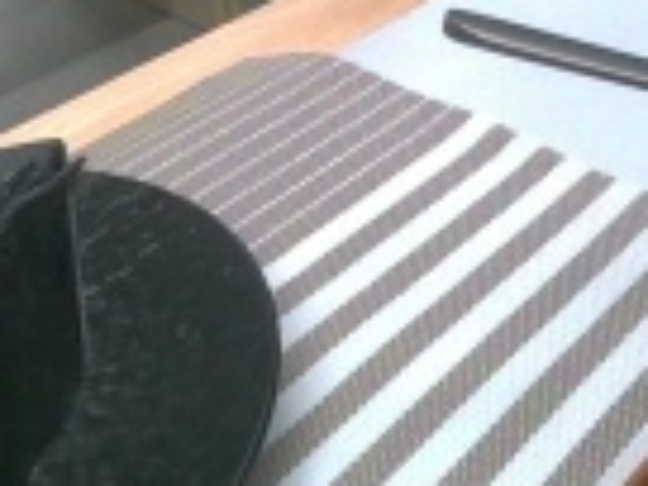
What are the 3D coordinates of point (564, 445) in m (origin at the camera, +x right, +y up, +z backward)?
(0.066, -0.055, -0.286)

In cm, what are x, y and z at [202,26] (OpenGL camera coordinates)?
(-20.7, 37.5, -177.8)

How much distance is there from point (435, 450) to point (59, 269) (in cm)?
21.0

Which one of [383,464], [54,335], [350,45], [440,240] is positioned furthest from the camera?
[350,45]

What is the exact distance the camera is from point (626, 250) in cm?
34.4

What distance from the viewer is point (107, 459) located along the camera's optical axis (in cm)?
29.1

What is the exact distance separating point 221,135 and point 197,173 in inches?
0.98

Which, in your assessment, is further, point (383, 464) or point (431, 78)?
point (431, 78)

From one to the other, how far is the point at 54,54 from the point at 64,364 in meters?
1.748

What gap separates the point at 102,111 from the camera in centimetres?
48.7

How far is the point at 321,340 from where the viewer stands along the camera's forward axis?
1.077 feet

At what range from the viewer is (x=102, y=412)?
0.305 m

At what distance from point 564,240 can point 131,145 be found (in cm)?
18.3

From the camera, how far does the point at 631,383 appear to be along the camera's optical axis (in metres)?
0.300

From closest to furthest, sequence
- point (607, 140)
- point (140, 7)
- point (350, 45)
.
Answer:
point (607, 140) < point (350, 45) < point (140, 7)

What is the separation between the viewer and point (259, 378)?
0.947 ft

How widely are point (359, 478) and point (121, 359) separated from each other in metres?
0.081

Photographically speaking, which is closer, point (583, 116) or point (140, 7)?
point (583, 116)

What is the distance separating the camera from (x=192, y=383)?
301 millimetres

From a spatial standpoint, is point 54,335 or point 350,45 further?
point 350,45

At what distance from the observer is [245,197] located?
1.279 ft

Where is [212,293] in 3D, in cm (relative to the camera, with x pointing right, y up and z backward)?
(-3.3, -1.4, -32.3)

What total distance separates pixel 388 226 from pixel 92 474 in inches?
5.22
